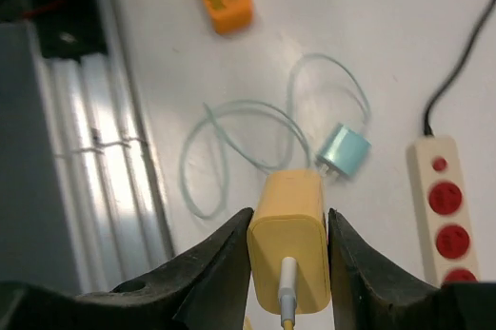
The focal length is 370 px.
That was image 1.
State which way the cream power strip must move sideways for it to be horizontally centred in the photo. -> Left
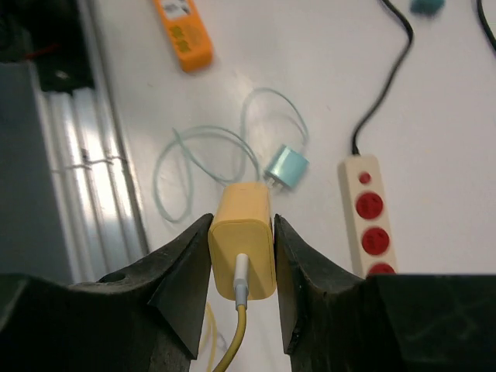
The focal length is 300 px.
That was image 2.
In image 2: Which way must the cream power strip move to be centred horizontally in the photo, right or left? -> Left
